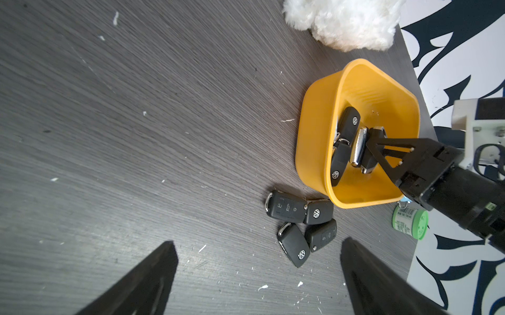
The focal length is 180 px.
Operator: What's the camera's distance to the black car key seen at column 359, row 147?
Robot: Roughly 0.298 m.
Operator: how far is the yellow-orange storage box seen at column 314, row 122 away from the gripper tips
Robot: Roughly 0.158 m.
Operator: Relative to where the hand is now, is the black car key seen at column 359, row 147 left or right?
Robot: Right.
